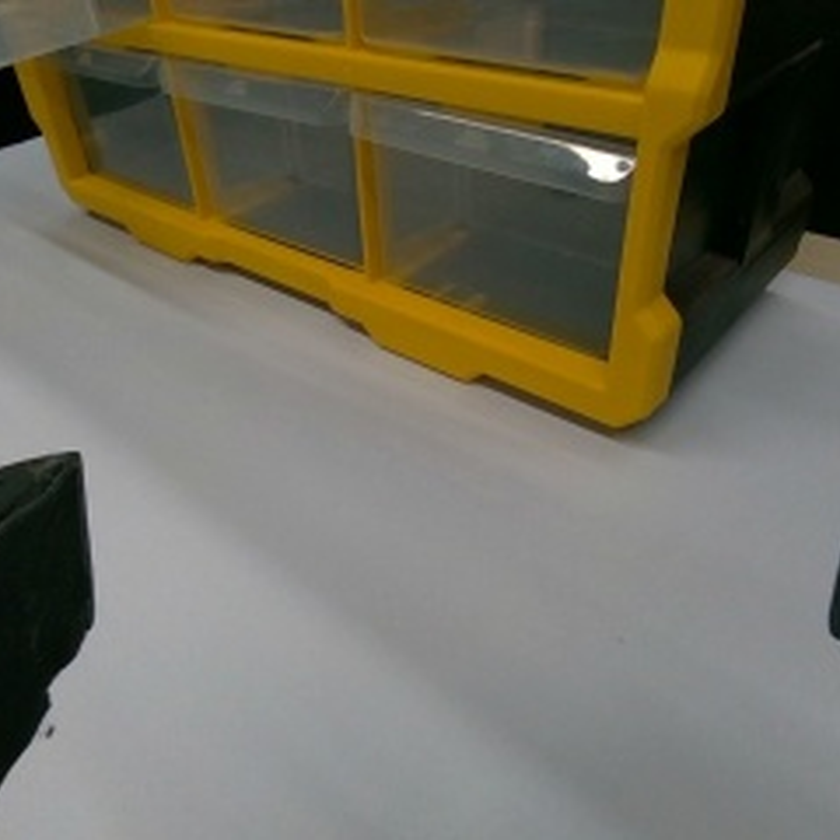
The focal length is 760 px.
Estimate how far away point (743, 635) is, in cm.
21.3
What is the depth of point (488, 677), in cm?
20.8
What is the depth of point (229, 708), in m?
0.21
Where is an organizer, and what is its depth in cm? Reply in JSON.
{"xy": [491, 166], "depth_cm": 25.5}
